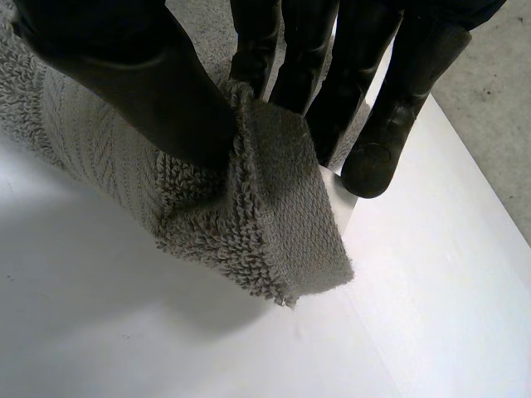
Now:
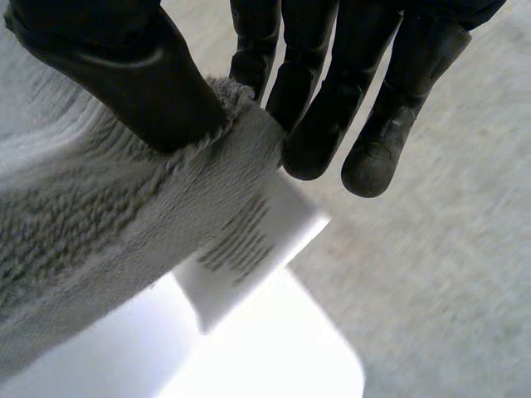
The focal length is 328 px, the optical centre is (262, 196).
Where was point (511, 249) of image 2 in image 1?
out of view
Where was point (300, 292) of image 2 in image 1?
[512, 224]
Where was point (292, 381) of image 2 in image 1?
[526, 309]
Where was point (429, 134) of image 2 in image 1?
out of view
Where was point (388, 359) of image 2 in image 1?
out of view
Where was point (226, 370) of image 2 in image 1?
[474, 271]
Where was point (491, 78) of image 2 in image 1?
out of view
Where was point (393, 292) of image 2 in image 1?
out of view
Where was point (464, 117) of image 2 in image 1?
out of view
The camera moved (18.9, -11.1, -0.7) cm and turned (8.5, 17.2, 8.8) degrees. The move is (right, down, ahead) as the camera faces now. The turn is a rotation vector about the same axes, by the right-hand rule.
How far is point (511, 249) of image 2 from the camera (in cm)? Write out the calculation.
Match in image 1: out of view, so can't triangulate
Depth ≈ 54.2 cm
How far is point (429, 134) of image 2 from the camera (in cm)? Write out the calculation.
Match in image 1: out of view, so can't triangulate
Depth ≈ 55.9 cm
